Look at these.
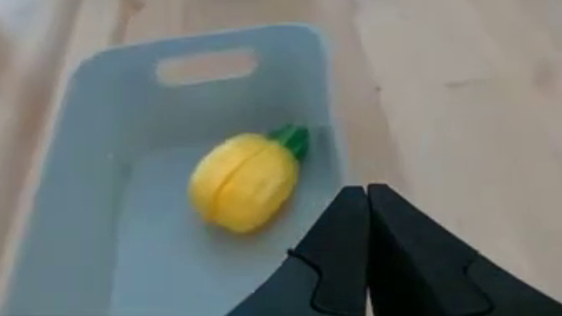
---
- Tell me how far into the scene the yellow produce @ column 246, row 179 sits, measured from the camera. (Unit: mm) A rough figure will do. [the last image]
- Approx. 281 mm
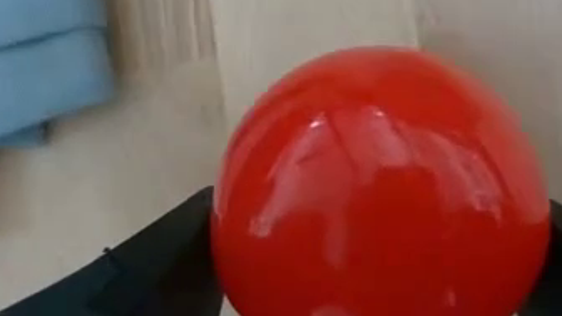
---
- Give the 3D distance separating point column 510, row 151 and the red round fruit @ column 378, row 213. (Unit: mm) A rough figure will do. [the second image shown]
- Approx. 22 mm
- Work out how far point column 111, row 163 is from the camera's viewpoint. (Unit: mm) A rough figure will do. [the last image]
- Approx. 148 mm
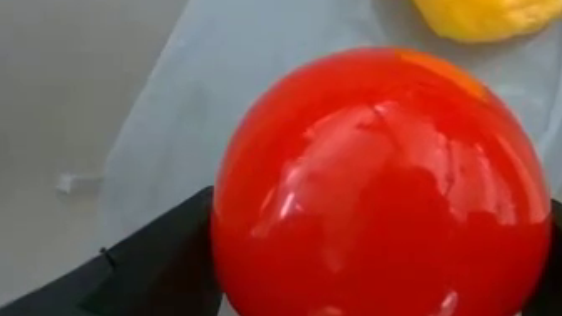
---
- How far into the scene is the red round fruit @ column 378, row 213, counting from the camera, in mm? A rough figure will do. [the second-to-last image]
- Approx. 75 mm
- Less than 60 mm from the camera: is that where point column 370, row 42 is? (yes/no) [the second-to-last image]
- No
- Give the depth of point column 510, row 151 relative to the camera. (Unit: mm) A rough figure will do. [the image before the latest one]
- Approx. 77 mm
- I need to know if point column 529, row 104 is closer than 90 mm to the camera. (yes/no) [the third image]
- No
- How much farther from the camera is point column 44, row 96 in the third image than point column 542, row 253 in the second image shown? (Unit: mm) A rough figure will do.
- 43 mm
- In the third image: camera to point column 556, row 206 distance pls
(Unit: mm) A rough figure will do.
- Approx. 91 mm
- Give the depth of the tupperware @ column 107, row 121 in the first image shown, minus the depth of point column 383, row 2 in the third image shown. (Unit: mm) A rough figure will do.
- 152 mm
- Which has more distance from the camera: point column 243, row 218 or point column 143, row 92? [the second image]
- Point column 143, row 92
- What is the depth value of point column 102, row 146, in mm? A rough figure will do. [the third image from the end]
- Approx. 309 mm
